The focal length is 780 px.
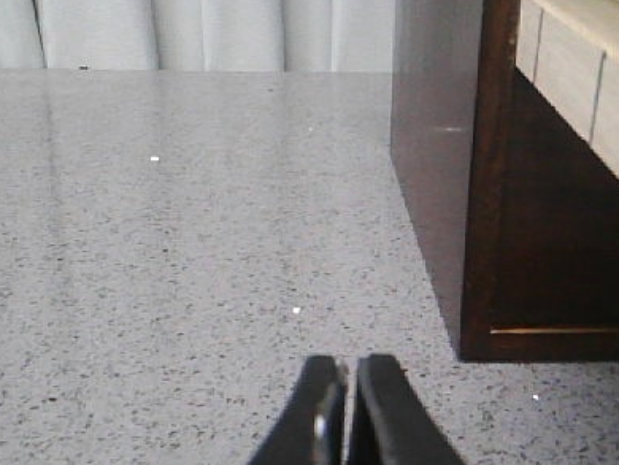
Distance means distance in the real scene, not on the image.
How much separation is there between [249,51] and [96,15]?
144 mm

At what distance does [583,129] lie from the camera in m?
0.193

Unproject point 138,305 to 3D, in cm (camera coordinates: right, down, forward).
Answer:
(-7.4, 3.1, 34.8)

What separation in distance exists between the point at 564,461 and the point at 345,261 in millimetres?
157

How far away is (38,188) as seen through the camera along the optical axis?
0.477 meters

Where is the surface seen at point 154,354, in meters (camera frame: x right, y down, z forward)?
(-0.060, 0.047, 0.312)

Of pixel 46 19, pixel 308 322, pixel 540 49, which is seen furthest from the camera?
pixel 46 19

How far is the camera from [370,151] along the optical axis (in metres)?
0.537

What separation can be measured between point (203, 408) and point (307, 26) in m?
0.533

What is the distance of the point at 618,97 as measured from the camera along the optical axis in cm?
16.9

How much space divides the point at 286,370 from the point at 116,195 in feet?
0.686

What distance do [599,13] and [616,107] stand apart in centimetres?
3.2

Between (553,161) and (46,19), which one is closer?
(553,161)

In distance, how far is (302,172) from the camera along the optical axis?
501 mm

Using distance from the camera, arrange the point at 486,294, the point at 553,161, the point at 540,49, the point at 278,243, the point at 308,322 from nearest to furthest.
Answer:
the point at 540,49, the point at 553,161, the point at 486,294, the point at 308,322, the point at 278,243

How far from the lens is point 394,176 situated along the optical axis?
0.491 m

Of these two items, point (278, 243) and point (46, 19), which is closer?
point (278, 243)

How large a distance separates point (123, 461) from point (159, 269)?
0.133 m

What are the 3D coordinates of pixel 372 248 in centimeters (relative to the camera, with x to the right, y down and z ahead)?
(3.2, 0.8, 39.6)

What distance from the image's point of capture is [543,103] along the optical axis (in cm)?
26.0

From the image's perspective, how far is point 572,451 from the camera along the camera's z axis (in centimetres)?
25.7

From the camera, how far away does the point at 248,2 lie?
0.726m

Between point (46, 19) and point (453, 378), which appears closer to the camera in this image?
point (453, 378)
